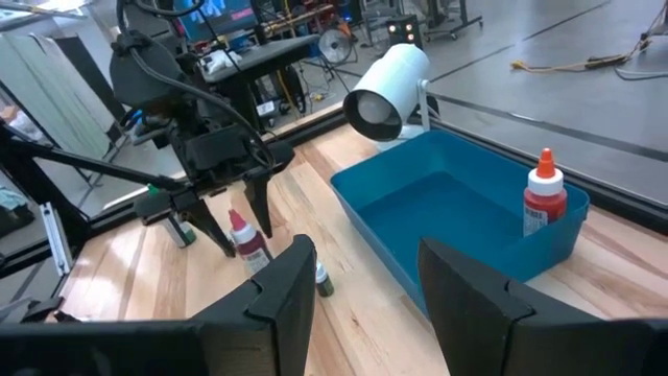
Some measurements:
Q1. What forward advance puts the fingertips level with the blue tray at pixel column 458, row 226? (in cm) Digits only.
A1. 29.0

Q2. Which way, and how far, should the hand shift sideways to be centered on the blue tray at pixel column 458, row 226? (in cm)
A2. 14.5 to the right

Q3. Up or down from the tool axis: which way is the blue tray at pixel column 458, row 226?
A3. down

